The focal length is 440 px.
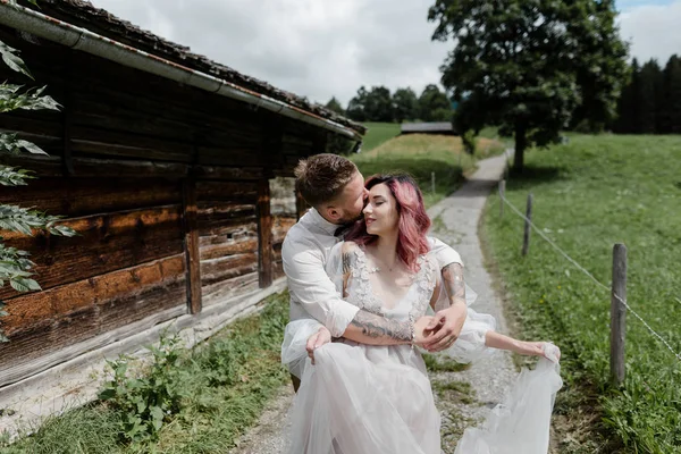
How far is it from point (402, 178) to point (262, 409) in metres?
2.52

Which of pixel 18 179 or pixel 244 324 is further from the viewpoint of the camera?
pixel 244 324

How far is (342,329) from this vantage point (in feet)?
6.23

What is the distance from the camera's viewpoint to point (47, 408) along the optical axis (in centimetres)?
318

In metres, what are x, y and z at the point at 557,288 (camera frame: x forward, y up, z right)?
(6.16, -0.86, 3.01)

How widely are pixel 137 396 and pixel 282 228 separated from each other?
4127 mm

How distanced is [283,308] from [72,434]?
118 inches

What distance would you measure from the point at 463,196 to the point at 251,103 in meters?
15.9

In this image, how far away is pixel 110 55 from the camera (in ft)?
10.6

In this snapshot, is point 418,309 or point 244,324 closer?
point 418,309

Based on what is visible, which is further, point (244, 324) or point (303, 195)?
point (244, 324)

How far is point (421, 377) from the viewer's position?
6.70 ft

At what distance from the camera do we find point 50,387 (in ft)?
11.4

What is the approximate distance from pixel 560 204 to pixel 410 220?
15.1 m

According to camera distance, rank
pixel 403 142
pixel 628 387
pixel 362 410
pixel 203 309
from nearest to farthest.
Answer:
pixel 362 410, pixel 628 387, pixel 203 309, pixel 403 142

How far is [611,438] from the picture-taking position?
3.00 meters

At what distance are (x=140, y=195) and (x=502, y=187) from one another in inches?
456

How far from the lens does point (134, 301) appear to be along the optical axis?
4391 millimetres

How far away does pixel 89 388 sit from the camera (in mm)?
3506

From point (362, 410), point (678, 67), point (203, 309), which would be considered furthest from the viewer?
point (678, 67)

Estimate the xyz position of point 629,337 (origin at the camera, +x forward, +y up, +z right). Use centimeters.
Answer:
(426, -106, 277)

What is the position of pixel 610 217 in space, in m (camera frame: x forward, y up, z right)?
(12.41, 0.27, 7.52)

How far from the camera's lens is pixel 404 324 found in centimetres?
201
